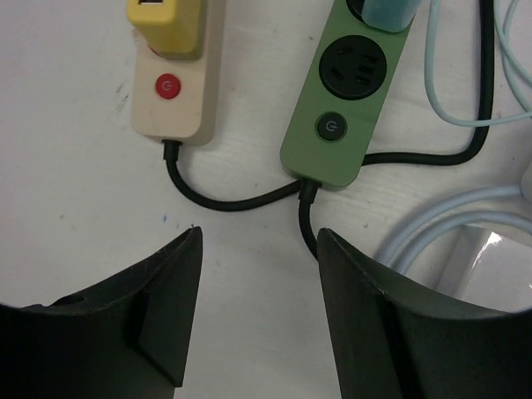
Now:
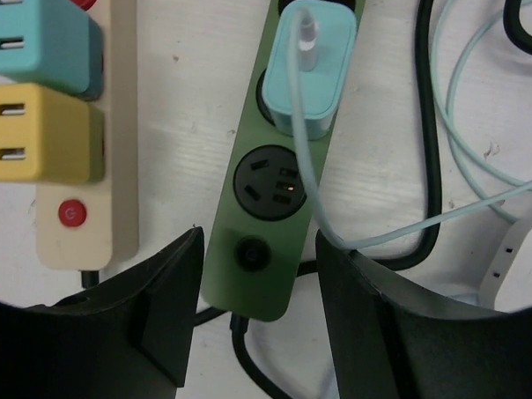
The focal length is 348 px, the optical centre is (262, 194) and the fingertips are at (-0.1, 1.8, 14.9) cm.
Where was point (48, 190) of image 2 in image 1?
[148, 63]
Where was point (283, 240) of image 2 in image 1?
[359, 117]
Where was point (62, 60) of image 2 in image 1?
out of view
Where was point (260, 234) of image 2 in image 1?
[339, 111]
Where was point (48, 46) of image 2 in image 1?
out of view
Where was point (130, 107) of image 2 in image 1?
[222, 7]
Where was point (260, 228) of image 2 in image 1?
[339, 105]
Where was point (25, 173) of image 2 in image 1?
[160, 17]
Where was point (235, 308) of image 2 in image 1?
[311, 172]
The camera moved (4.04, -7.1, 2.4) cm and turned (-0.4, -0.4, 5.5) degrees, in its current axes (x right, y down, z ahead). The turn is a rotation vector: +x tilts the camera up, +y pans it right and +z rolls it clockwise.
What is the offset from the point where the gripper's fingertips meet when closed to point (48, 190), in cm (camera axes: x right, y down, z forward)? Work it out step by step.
Same point in image 1: (148, 63)
Lens distortion: small
Without the rotation = (148, 63) rotated by (0.4, 0.4, -5.5) degrees = (138, 72)
Shift in y = 72 - 190 = -118 px
Pixels from centre = 72 - 194 = -122 px
Depth = (focal length * move down - pixels from centre * move ahead) / shift = (348 * (-7.1) - (-122) * 2.4) / (-118) = (-2470.8 - (-292.8)) / (-118) = -2178 / (-118) = 18.5 cm
Right of the camera ≈ -11.6 cm
Down from the camera ≈ -0.2 cm
Offset = (right, down, depth) - fingertips = (-11.6, -0.2, 18.5) - (-0.1, 1.8, 14.9) = (-11.5, -2.0, 3.6) cm
Between the fingers? no
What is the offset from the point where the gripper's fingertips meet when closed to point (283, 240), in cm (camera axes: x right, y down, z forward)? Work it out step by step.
Same point in image 1: (359, 117)
Lens distortion: small
Without the rotation = (359, 117) rotated by (0.4, 0.4, -5.5) degrees = (354, 105)
Shift in y = 105 - 240 = -135 px
Pixels from centre = 105 - 194 = -89 px
Depth = (focal length * move down - pixels from centre * move ahead) / shift = (348 * (-7.1) - (-89) * 2.4) / (-135) = (-2470.8 - (-213.6)) / (-135) = -2257.2 / (-135) = 16.7 cm
Right of the camera = (x - centre x) * depth / focal length = (283 - 262) * 16.7 / 348 = 1.0 cm
Down from the camera = (y - centre y) * depth / focal length = (240 - 194) * 16.7 / 348 = 2.2 cm
Offset = (right, down, depth) - fingertips = (1.0, 2.2, 16.7) - (-0.1, 1.8, 14.9) = (1.1, 0.4, 1.8) cm
Between the fingers? maybe
